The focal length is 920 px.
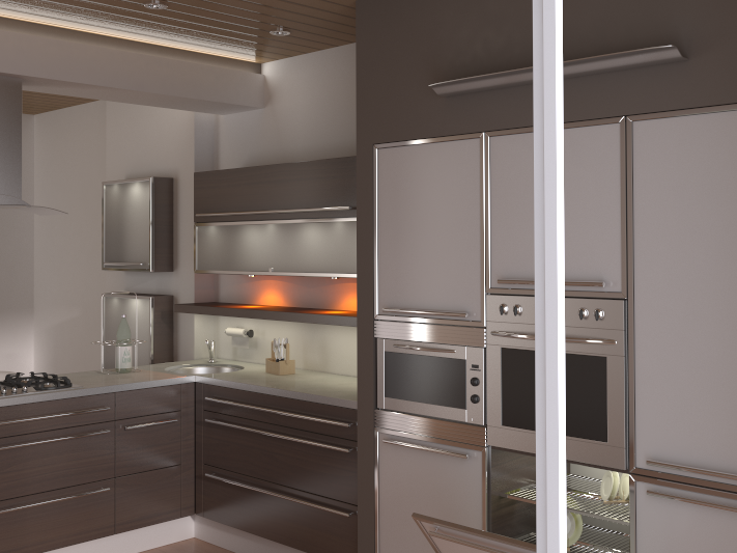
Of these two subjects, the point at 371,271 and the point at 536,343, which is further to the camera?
the point at 371,271

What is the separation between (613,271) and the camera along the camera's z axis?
3.24m

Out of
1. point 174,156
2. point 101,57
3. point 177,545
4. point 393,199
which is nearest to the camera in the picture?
point 393,199

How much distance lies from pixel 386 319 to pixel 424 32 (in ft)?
4.01

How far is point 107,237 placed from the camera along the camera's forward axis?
20.0 feet

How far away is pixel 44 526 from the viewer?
4.40 meters

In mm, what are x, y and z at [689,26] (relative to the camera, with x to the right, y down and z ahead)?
(1055, -821, 3010)

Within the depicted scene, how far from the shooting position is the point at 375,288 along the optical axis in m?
4.02

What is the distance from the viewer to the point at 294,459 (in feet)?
14.6

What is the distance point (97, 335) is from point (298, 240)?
8.73ft

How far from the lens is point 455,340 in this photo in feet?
12.2

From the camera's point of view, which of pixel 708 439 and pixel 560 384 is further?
pixel 708 439

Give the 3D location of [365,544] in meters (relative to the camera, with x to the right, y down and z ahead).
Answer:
(-0.01, 1.17, 4.09)

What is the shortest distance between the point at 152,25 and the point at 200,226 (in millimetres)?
1312

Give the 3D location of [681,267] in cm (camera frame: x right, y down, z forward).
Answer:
(103, -3, 307)

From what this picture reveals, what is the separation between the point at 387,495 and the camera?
13.1 ft

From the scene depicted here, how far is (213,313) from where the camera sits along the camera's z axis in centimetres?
532

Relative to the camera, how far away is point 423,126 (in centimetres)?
380

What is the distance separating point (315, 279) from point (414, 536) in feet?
5.62

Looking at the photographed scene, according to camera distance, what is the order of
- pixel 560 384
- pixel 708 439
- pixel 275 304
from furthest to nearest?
pixel 275 304
pixel 708 439
pixel 560 384

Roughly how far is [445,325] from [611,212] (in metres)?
0.87

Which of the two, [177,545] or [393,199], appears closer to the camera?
[393,199]

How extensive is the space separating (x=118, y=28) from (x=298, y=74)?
1.10m
